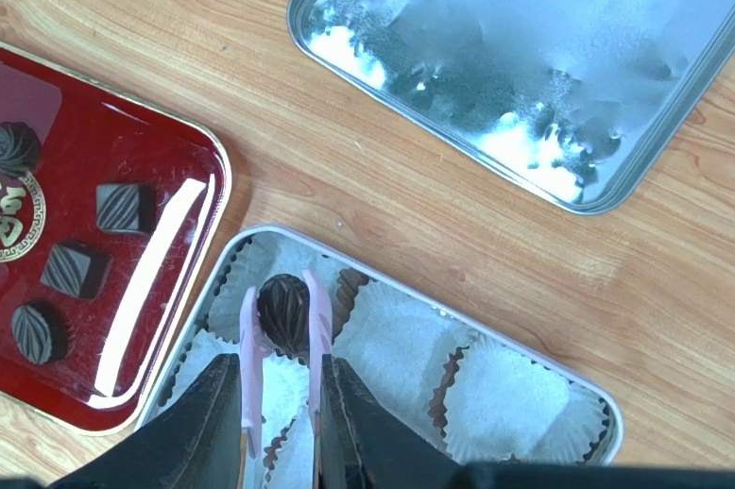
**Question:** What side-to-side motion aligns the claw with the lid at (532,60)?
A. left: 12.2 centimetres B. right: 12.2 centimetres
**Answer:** B

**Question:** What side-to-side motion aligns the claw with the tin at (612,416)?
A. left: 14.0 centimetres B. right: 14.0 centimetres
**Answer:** B

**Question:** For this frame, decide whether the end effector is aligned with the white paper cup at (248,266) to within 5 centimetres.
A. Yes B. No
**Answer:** B

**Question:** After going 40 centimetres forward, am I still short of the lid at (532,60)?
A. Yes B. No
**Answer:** B

